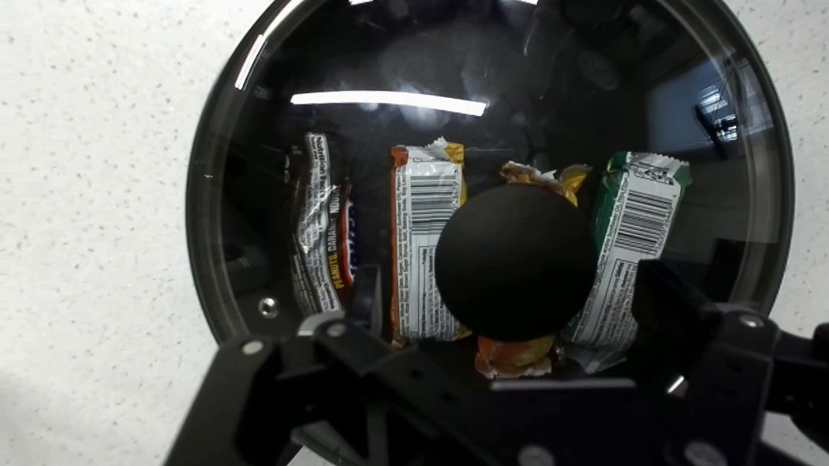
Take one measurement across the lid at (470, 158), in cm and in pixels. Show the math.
Actual span ~ 26.9 cm
Edges: (189, 173), (789, 143)
Span in pixels = sqrt((789 - 189)**2 + (173 - 143)**2) = 601 px
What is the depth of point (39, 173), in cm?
27.4
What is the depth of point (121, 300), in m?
0.29
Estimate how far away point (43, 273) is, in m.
0.28
